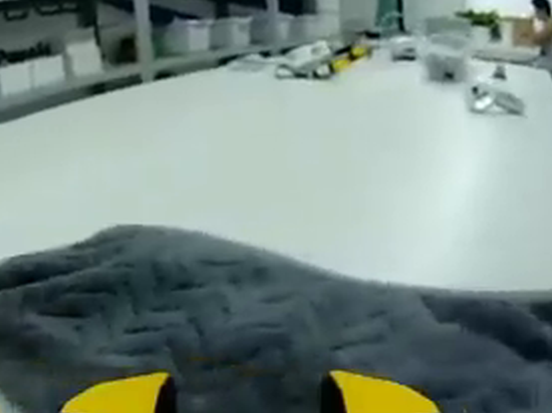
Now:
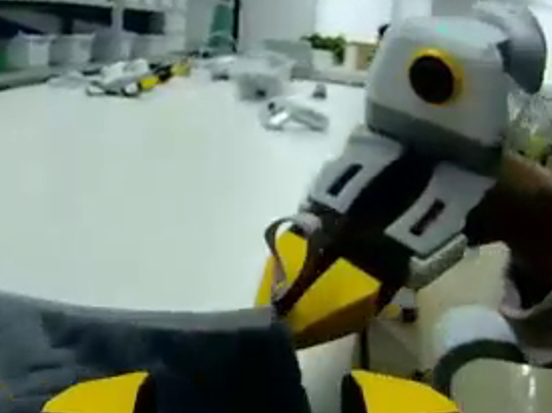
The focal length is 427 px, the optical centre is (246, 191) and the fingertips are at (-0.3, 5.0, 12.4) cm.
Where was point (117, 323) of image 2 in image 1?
[488, 299]
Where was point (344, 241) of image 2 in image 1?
out of view
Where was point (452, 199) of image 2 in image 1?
out of view
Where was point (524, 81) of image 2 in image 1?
out of view
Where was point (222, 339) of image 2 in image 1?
out of view
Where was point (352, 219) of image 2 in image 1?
out of view
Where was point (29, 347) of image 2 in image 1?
[423, 326]
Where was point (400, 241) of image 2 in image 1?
out of view
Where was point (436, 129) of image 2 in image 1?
out of view
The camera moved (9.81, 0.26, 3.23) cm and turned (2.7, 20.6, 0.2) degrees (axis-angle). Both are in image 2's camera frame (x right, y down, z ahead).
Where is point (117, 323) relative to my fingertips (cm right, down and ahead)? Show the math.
Same point in image 1: (488, 299)
Lens distortion: too large to triangulate
Depth ≈ 16.4 cm
Right of the camera ≈ -5.3 cm
Down from the camera ≈ 5.4 cm
From the fingertips = (right, down, depth) - fingertips = (-5.3, 5.4, 16.4) - (-0.3, 5.0, 12.4) = (-5.0, 0.4, 4.0) cm
If I closed now, would that point be between the fingertips? no
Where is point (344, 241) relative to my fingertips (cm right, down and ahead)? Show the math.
Same point in image 1: out of view, so can't triangulate
Depth ≈ 17.7 cm
Right of the camera = (x - centre x) · depth / focal length = (344 - 246) · 17.7 / 427 = 4.1 cm
Down from the camera = (y - centre y) · depth / focal length = (241 - 191) · 17.7 / 427 = 2.1 cm
From the fingertips = (right, down, depth) - fingertips = (4.1, 2.1, 17.7) - (-0.3, 5.0, 12.4) = (4.4, -2.9, 5.3) cm
If I closed now, would that point be between the fingertips? no
